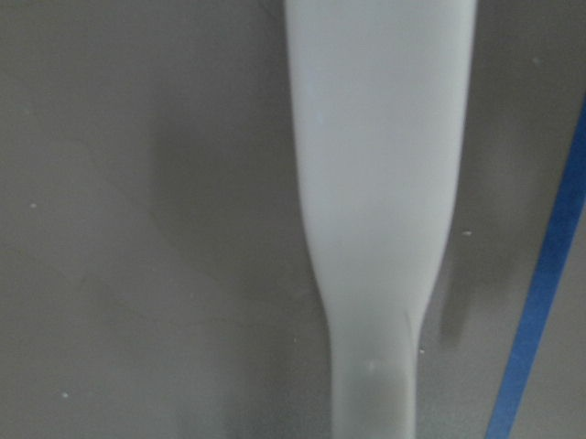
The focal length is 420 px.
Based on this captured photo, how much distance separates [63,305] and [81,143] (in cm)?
7.9

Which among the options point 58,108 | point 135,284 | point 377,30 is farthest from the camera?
point 135,284

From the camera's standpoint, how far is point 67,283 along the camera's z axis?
187 millimetres

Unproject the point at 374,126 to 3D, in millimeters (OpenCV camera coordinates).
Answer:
(25, -29, 132)

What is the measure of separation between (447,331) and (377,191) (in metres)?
0.07

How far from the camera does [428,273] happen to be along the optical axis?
0.516 ft

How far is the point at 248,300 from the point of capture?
179 millimetres

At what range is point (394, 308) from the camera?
157 millimetres

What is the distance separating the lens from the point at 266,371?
19.3 cm

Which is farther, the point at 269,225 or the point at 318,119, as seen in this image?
the point at 269,225

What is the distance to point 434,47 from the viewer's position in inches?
4.98

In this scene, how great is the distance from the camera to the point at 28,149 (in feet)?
0.54

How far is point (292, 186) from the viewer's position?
6.22 inches

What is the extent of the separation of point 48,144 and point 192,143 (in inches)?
2.28

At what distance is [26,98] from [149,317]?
0.10 metres

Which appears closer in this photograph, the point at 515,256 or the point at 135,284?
the point at 515,256

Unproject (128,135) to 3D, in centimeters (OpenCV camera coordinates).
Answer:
(-6.2, -3.1, 15.8)

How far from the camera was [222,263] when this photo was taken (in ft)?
0.57

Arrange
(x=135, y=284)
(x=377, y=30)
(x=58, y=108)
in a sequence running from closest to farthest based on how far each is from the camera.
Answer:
(x=377, y=30) < (x=58, y=108) < (x=135, y=284)

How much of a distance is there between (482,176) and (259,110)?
0.08m

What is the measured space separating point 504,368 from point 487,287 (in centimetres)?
4.0

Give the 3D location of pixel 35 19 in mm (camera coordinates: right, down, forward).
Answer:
(-90, -69, 146)
